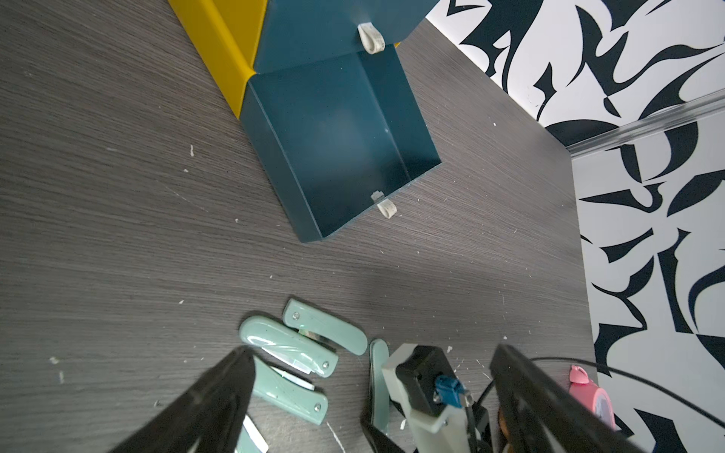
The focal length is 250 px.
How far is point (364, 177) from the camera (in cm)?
31.8
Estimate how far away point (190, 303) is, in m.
0.20
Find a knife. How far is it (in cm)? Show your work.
Position in the image: (263, 332)
Opposite edges: (242, 322), (333, 369)
Apparent size = √((333 - 242)² + (369 - 322)²) = 102 px
Real size ≈ 9.7 cm
Distance from the camera = focal length · real size / apparent size = 250 · 9.7 / 102 = 23.8 cm
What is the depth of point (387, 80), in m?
0.32
